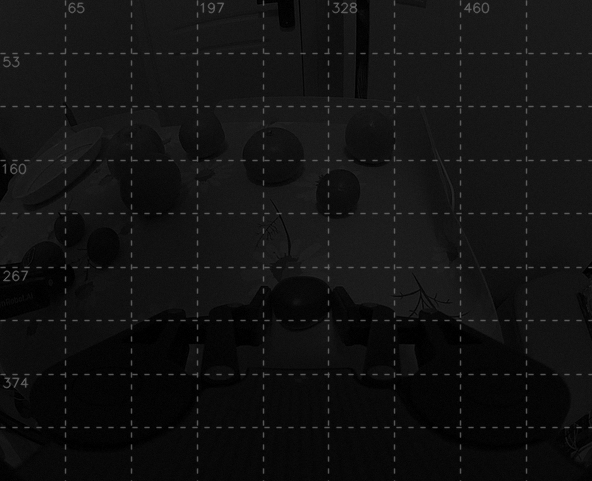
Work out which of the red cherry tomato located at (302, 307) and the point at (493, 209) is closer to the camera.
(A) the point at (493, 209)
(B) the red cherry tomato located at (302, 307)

B

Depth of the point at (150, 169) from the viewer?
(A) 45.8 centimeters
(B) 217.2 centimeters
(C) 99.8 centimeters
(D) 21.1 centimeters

D

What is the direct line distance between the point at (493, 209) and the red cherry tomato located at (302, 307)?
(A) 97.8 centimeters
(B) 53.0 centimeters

B

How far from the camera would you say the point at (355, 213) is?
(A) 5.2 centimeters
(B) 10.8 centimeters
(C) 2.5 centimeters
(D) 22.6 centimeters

D

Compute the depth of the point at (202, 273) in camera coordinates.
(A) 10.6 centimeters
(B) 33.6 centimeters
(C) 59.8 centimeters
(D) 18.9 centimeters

D

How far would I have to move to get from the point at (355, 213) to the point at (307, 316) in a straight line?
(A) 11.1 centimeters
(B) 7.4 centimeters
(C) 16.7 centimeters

A

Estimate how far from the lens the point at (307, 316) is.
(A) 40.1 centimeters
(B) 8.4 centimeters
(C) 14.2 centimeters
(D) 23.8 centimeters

C

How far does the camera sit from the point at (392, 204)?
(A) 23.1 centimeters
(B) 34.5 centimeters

A

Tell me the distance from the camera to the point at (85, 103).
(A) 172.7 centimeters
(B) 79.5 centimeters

B

